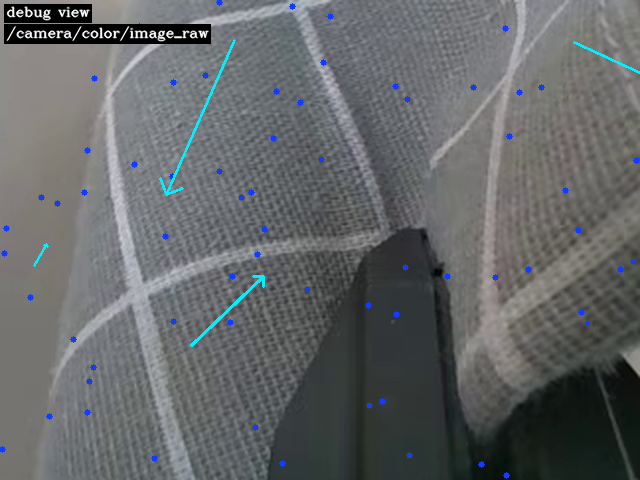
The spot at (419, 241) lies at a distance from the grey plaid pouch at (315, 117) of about 3 centimetres.
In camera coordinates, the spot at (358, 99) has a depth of 11 centimetres.
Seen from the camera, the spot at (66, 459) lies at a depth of 9 centimetres.
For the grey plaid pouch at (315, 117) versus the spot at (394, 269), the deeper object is the grey plaid pouch at (315, 117).
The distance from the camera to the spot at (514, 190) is 6 centimetres.
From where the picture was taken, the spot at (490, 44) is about 10 centimetres away.
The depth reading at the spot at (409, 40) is 11 centimetres.
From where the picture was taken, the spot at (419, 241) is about 9 centimetres away.
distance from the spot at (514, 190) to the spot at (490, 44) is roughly 4 centimetres
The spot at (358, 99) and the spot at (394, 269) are 4 centimetres apart.
